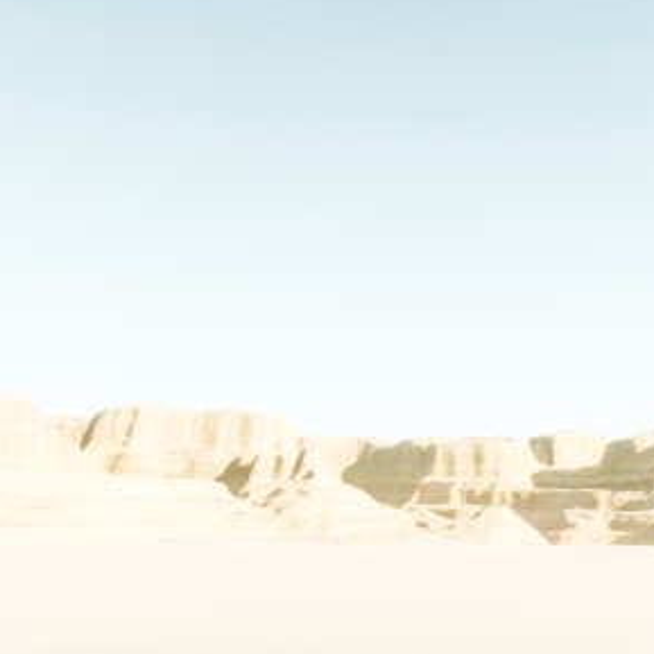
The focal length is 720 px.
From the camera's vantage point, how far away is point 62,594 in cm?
3855

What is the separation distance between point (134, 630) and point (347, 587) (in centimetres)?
1899

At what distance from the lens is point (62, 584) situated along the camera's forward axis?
42769mm

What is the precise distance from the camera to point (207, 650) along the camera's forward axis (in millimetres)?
24228

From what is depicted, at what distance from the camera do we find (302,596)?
1551 inches

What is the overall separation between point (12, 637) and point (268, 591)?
17.4 metres

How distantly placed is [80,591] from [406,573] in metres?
24.6

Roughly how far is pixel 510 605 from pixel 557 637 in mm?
9562

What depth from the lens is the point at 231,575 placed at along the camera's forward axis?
165 feet

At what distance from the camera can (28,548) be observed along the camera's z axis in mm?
71809

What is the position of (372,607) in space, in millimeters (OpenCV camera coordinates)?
(2311, 13537, 35377)

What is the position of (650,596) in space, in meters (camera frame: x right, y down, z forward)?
(19.13, 15.88, 42.42)

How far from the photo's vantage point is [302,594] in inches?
1592

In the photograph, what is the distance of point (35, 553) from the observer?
68112mm

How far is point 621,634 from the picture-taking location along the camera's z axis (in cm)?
2861

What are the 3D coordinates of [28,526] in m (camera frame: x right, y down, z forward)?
(-32.19, 21.79, 81.53)
